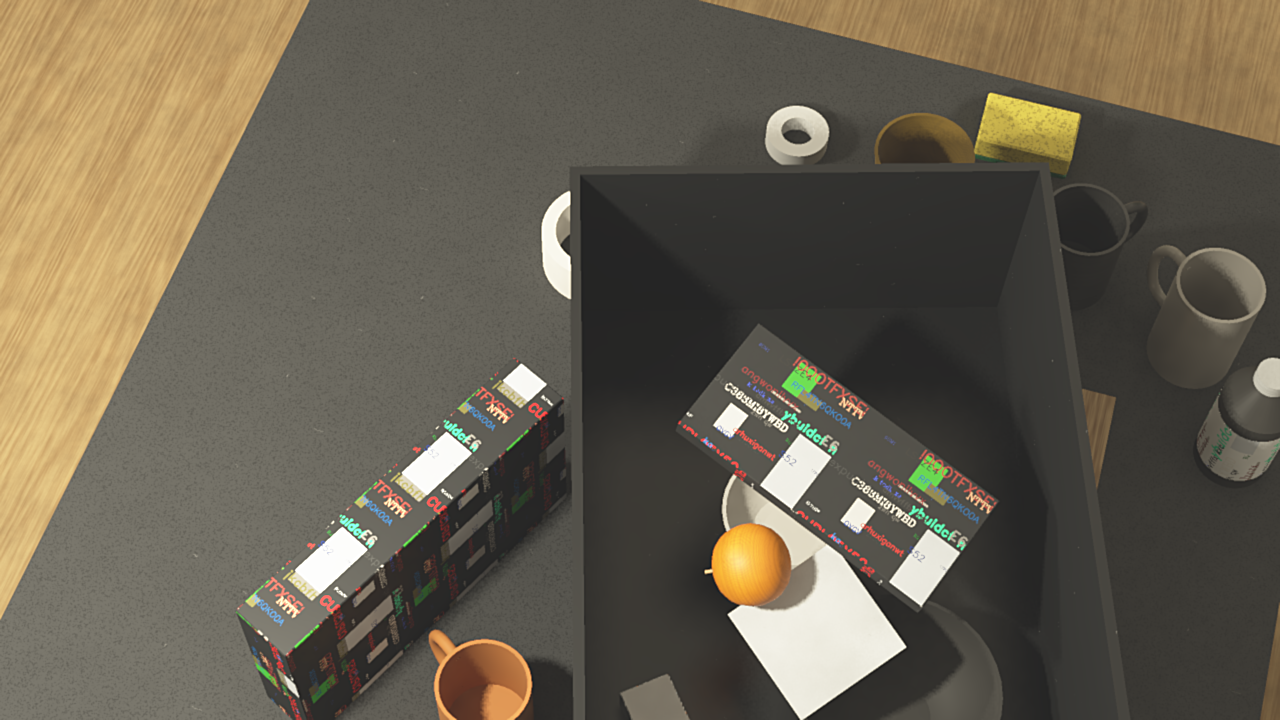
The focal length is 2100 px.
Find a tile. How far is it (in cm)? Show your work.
Position in the image: (818, 632)
Opposite edges: (765, 666), (868, 594)
Apparent span = √((868 − 765)² + (666 − 594)²) = 126 px
Physical span ≈ 10.0 cm
Distance from the camera = focal length × physical span ÷ apparent span = 2100 × 10.0 ÷ 126 = 166.7 cm
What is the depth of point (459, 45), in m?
2.08
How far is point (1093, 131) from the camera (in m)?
2.04
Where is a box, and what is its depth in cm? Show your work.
Position in the image: (409, 547)
Opposite edges: (263, 684), (563, 411)
Apparent span = √((563 − 263)² + (684 − 411)²) = 406 px
Physical span ≈ 32.5 cm
Distance from the camera = focal length × physical span ÷ apparent span = 2100 × 32.5 ÷ 406 = 168.1 cm
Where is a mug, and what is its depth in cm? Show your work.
Position in the image: (481, 680)
Opposite edges: (436, 675), (529, 675)
Apparent span = 529 − 436 = 93 px
Physical span ≈ 7.5 cm
Distance from the camera = focal length × physical span ÷ apparent span = 2100 × 7.5 ÷ 93 = 169.4 cm
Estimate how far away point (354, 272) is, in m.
1.95
